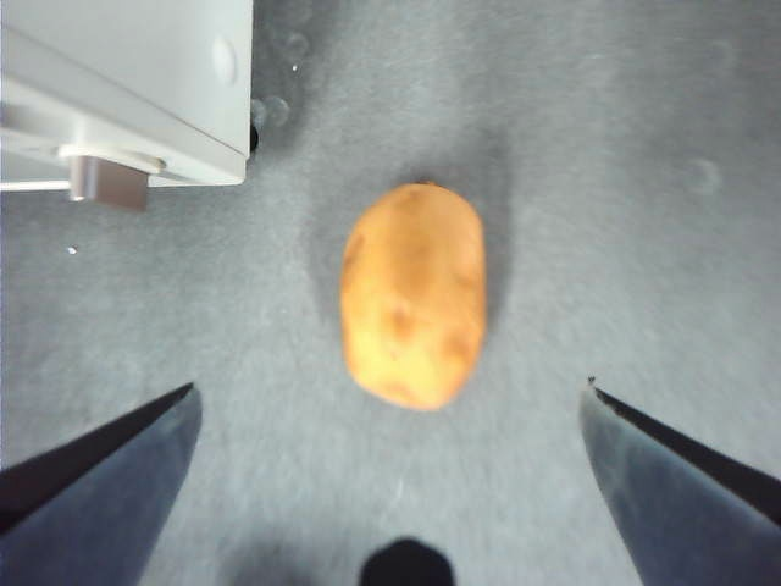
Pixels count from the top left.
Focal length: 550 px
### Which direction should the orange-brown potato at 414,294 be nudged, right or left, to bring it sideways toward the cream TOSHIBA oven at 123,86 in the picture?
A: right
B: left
B

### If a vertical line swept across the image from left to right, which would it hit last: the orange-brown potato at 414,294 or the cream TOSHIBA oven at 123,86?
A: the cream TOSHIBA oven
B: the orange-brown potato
B

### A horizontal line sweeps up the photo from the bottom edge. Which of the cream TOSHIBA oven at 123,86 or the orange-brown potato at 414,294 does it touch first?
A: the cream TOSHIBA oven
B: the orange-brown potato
B

